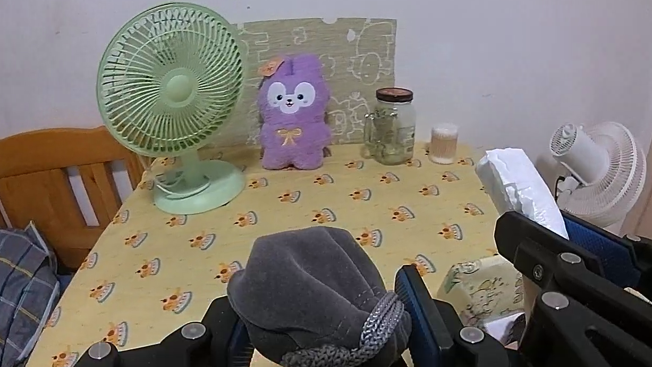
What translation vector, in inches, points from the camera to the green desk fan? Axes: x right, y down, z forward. -7.9, -3.8, 14.9
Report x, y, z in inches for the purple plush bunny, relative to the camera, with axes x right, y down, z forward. -2.5, -4.7, 23.0
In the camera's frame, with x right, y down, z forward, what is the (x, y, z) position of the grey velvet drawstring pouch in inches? -0.2, 1.2, 3.2
